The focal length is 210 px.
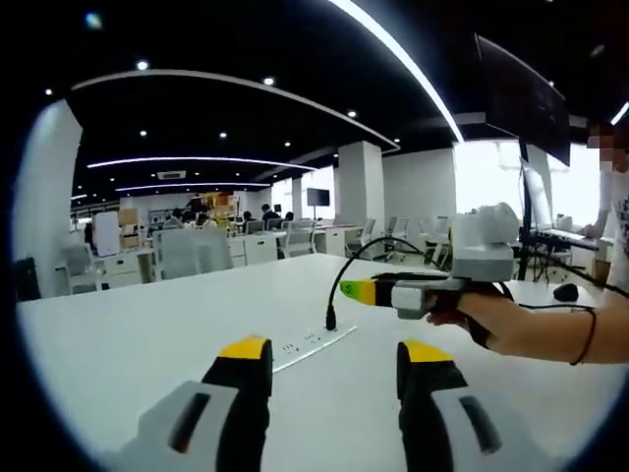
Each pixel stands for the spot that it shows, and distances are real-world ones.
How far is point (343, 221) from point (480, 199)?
3.073 metres

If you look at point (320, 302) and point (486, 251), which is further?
point (320, 302)

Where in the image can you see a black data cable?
[331,319]

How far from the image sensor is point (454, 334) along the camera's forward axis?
270mm

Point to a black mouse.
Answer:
(565, 292)

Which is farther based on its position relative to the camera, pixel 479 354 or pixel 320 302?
pixel 320 302

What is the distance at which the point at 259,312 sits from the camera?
0.400 m

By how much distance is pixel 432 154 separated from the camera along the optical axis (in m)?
4.219

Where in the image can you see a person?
[614,197]

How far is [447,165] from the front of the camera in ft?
13.086

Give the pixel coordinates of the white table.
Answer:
(147, 334)

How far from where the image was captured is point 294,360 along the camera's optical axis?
24.9 centimetres

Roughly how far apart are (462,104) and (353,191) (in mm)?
2809

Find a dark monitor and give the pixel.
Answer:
[521, 98]

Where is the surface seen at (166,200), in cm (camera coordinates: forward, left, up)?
(463.4, 487.8, 123.5)

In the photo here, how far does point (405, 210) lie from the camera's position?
4.954 metres

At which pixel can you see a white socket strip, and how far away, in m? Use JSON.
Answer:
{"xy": [316, 341], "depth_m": 0.296}

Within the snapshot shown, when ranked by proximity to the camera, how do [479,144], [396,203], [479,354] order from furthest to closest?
[396,203] > [479,144] > [479,354]

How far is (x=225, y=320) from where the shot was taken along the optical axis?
353 mm

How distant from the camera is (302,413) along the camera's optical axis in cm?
15.6

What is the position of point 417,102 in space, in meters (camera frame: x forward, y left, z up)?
(2.702, -1.458, 2.345)

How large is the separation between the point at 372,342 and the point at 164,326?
0.392 m

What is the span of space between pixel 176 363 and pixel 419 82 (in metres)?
2.834
